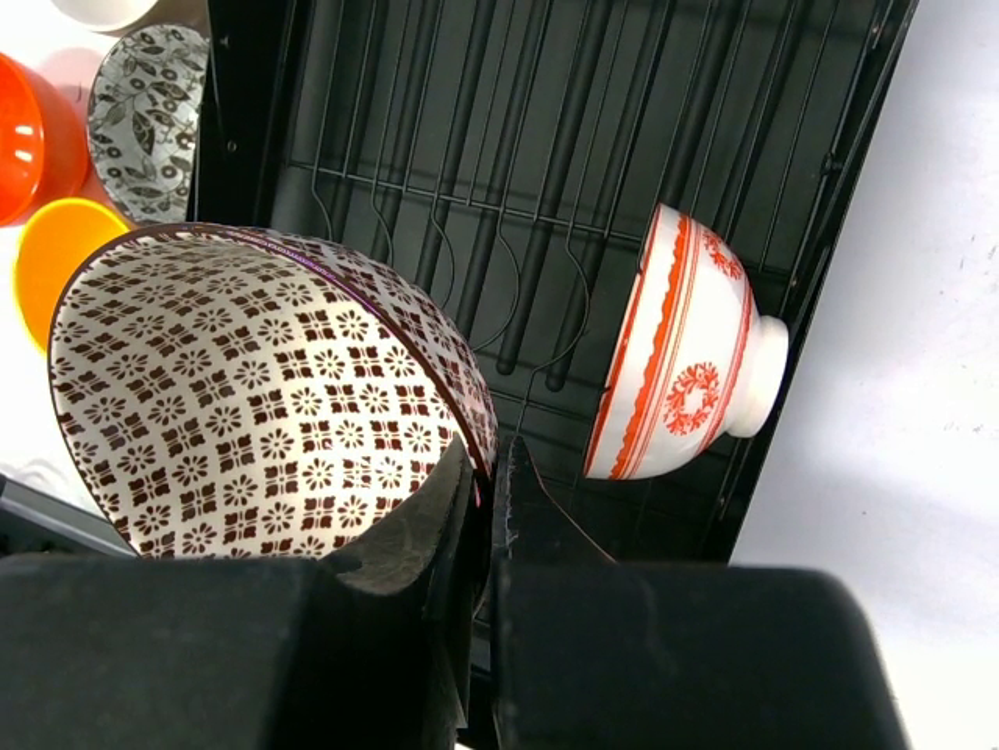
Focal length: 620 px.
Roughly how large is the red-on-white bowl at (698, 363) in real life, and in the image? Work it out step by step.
Actual size ≈ 8.3 cm
Edge pixels: (669, 470), (730, 250)
Apparent size = √((730 - 669)² + (470 - 250)²) = 228 px
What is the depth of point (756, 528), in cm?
34.6
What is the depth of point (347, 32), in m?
0.335
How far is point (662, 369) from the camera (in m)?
0.202
